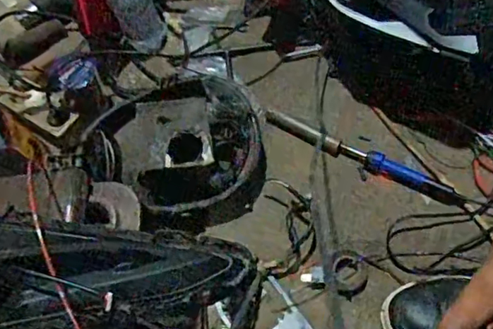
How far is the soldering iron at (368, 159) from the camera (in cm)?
73.3
